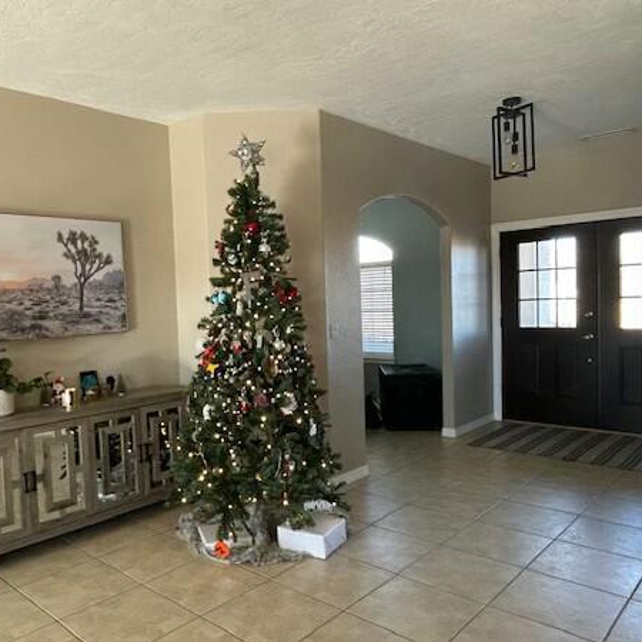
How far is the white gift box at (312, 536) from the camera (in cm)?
318.6
